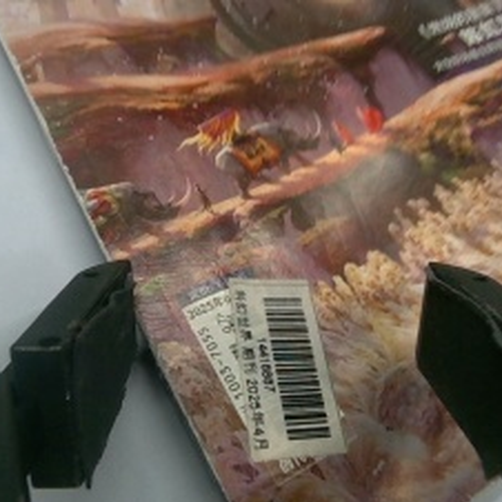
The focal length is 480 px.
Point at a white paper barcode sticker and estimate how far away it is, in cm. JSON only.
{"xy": [294, 427], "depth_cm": 8.7}
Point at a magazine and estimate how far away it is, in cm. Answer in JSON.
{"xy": [312, 145], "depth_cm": 13.1}
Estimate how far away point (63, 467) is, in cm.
6.7
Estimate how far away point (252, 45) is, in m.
0.156
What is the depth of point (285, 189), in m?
0.118
